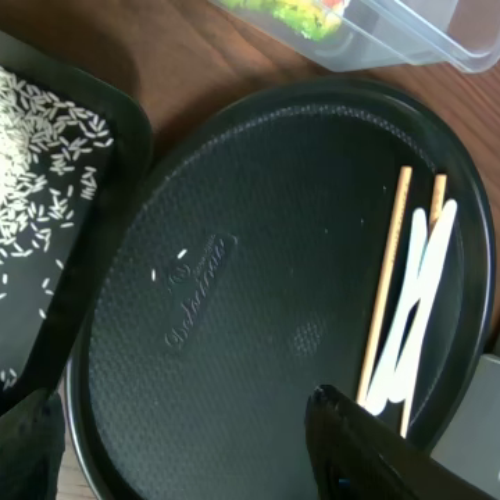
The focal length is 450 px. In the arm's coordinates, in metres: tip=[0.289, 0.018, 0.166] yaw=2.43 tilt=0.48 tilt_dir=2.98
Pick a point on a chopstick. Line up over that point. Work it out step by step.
Chopstick: pixel (400, 199)
Where the gripper would land: (57, 250)
Offset right in the picture ≈ 0.253 m
Offset up in the picture ≈ 0.022 m
Picture right, in the arm's axes = (cos(yaw), sin(yaw)) = (cos(2.43), sin(2.43)) = (-0.757, 0.653)
Picture up, in the arm's axes = (-sin(yaw), cos(yaw)) = (-0.653, -0.757)
Move = offset right * picture right + offset up * picture up = 0.253 * (-0.757, 0.653) + 0.022 * (-0.653, -0.757) = (-0.206, 0.149) m
New position = tip + move = (0.289, 0.018) + (-0.206, 0.149) = (0.083, 0.167) m
Length of the move = sqrt((-0.206)^2 + 0.149^2) = 0.254 m
Lined up before the move (within 0.02 m)? 0.254 >= 0.02, so no
